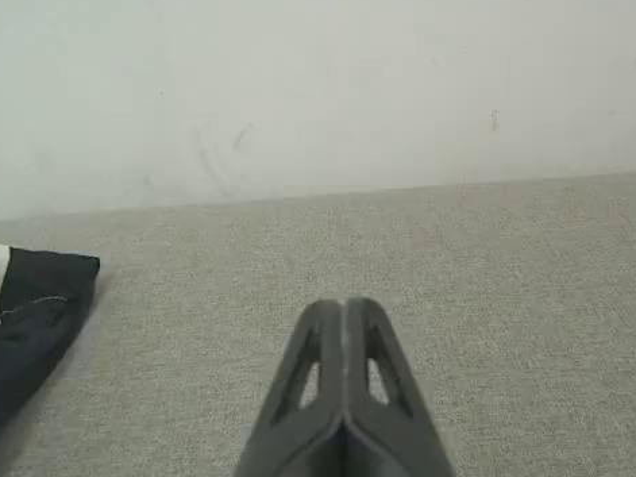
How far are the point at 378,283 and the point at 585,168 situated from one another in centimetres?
34.0

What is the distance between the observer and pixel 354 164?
0.613 m

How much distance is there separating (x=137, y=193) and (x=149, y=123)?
0.238 ft

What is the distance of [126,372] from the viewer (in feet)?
1.074

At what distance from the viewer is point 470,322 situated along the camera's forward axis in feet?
1.080

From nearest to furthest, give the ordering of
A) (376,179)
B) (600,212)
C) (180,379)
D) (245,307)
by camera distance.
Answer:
(180,379) → (245,307) → (600,212) → (376,179)

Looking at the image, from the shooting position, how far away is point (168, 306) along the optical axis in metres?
0.371

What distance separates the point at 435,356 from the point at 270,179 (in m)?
0.344

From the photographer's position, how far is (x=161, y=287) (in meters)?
0.387

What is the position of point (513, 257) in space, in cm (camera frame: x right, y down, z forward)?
(11.2, 1.1, 37.8)

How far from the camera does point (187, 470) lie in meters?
0.273

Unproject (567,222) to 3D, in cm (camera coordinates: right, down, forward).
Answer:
(15.5, -1.0, 40.9)

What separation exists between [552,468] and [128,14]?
0.458m

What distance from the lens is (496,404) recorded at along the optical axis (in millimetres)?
282

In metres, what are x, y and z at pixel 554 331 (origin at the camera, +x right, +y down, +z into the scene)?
(0.114, 0.045, 0.318)

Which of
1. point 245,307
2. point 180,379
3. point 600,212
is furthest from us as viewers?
point 600,212

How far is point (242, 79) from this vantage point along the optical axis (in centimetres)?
56.9

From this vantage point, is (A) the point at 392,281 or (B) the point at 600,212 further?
(B) the point at 600,212

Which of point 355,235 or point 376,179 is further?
point 376,179

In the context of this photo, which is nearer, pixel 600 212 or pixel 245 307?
pixel 245 307

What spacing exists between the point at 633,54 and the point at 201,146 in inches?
15.13

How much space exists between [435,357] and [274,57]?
0.334 meters

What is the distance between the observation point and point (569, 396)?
28.2cm
